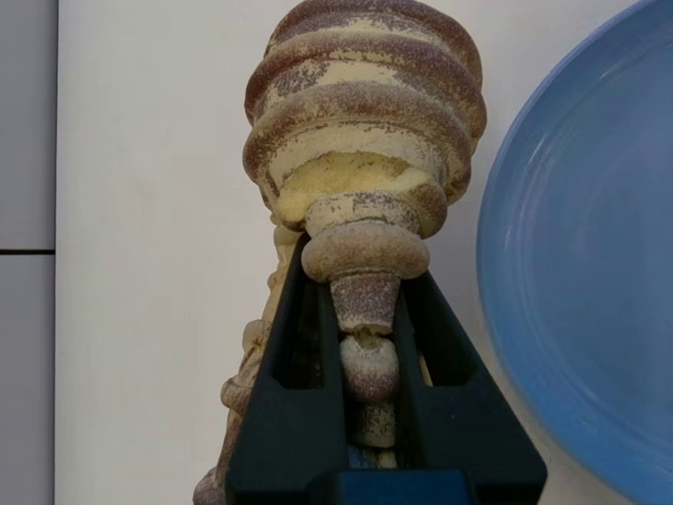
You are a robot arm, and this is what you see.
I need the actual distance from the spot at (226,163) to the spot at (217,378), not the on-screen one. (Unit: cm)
11.6 centimetres
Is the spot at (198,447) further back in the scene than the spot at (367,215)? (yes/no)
yes
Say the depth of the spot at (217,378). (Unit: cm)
25.5 centimetres
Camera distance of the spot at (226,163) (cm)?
25.5 centimetres
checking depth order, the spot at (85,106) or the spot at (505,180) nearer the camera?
the spot at (505,180)
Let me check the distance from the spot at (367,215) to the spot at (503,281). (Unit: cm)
11.4 centimetres
